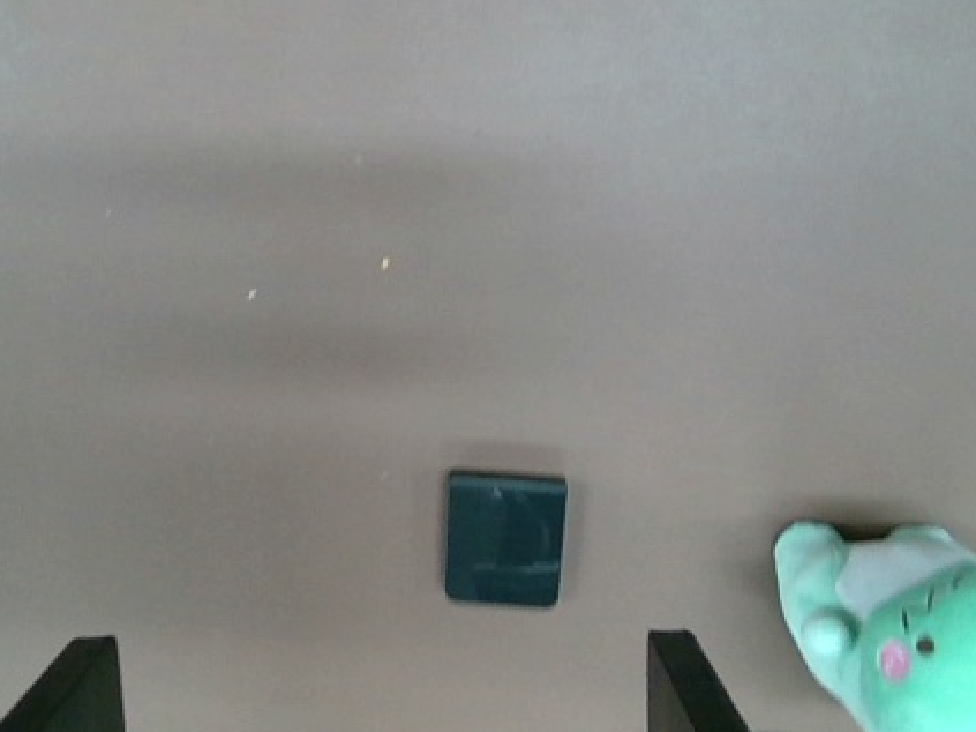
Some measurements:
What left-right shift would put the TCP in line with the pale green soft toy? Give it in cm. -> right by 23.7 centimetres
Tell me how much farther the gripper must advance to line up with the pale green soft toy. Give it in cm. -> about 19.6 centimetres
